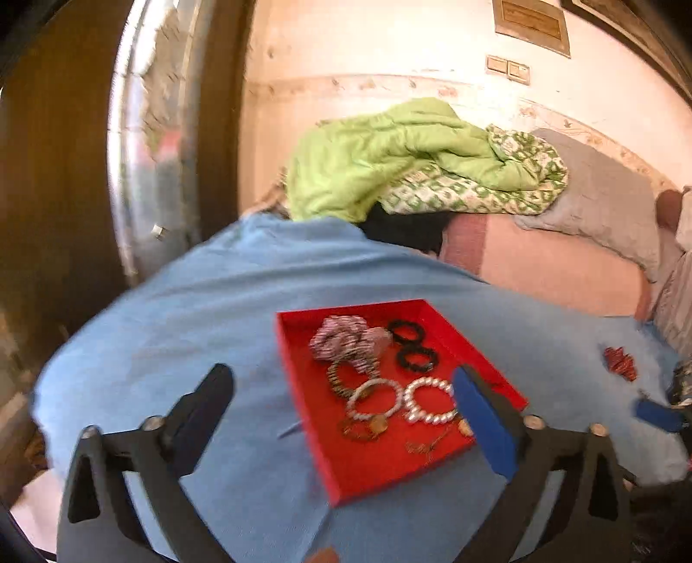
farther from lens, pixel (379, 328) or pixel (240, 415)	pixel (379, 328)
farther from lens, pixel (384, 436) or pixel (468, 196)	pixel (468, 196)
farther from lens, pixel (144, 253) or pixel (235, 293)	pixel (144, 253)
viewer distance to pixel (212, 423)	8 centimeters
pixel (468, 196) to pixel (240, 415) straight line	67 centimeters
pixel (144, 253) to pixel (212, 423) straight line	90 centimeters
